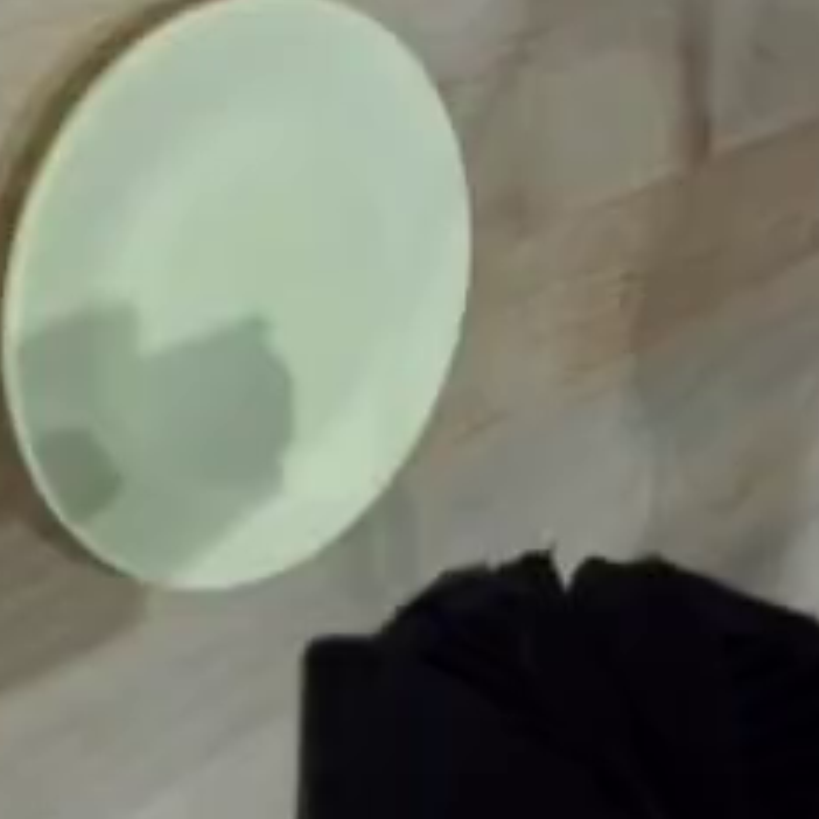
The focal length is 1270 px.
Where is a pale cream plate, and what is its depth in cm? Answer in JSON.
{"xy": [239, 239], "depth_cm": 24.3}
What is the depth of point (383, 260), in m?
0.269
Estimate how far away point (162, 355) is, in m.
0.239
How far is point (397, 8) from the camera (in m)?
0.255
